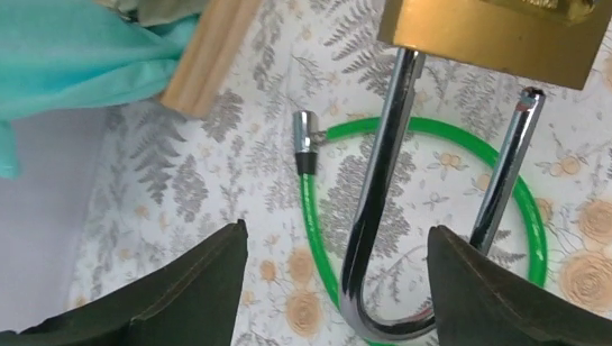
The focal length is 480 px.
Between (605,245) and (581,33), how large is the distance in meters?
0.256

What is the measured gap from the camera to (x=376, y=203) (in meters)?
0.134

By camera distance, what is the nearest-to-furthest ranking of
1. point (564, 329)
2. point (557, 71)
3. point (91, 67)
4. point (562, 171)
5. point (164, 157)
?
point (564, 329), point (557, 71), point (562, 171), point (91, 67), point (164, 157)

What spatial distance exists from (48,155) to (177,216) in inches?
8.16

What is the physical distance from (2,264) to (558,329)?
68.4 cm

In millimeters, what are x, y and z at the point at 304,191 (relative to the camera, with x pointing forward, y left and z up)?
(442, 0, -17)

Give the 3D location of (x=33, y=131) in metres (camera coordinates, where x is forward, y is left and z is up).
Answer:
(0.612, 0.331, 0.050)

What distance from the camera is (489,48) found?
10.3cm

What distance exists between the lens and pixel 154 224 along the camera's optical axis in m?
0.574

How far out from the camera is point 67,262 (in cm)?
66.5

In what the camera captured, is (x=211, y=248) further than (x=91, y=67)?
No

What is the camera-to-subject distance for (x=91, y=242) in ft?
2.111

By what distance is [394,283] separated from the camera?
1.282ft

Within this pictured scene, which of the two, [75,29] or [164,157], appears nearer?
[75,29]

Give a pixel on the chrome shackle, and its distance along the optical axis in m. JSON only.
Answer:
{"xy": [375, 189], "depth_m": 0.133}

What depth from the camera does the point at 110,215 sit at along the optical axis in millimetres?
626

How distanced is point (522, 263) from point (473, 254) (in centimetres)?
25.7

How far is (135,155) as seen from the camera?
0.615 m
